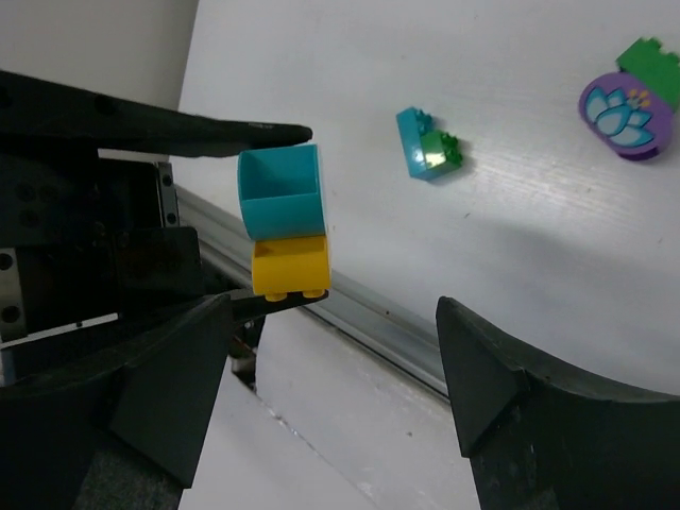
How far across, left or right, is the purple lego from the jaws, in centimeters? Just about 19.3 cm right.
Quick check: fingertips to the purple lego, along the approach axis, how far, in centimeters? 16.4 cm.
